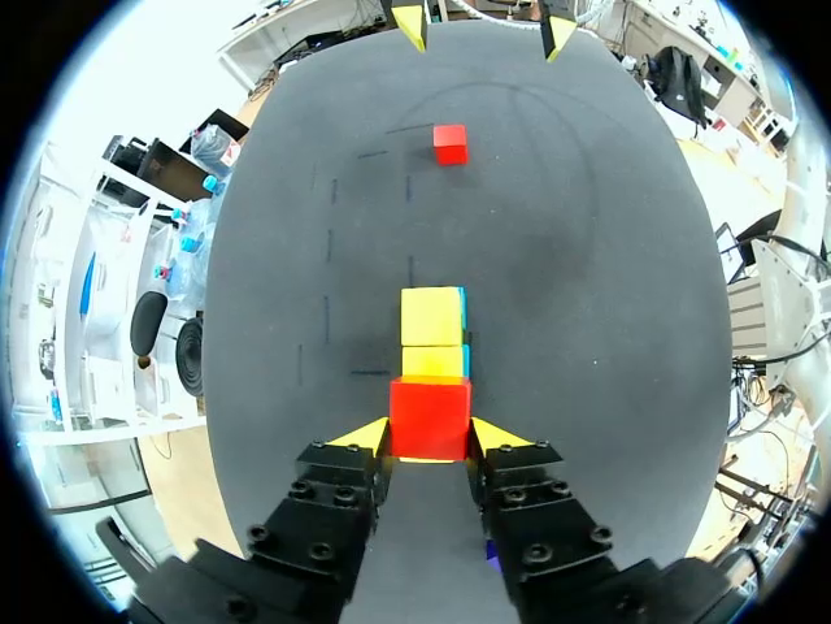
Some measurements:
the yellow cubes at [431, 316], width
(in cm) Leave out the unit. 3.4
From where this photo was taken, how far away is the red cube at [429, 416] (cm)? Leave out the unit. 10.8
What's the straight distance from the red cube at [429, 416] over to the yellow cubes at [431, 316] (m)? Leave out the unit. 0.054
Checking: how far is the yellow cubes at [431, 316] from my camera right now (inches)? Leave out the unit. 5.6
